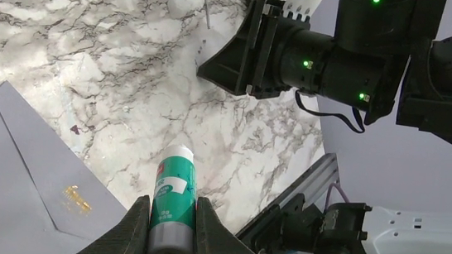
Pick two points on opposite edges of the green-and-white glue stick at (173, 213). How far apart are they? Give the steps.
Actual span ≈ 1.6 cm
Opposite edges: (151, 213), (194, 213)
Apparent span = 194 − 151 = 43 px
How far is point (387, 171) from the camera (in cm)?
72.8
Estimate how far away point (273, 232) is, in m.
0.542
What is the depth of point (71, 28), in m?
0.289
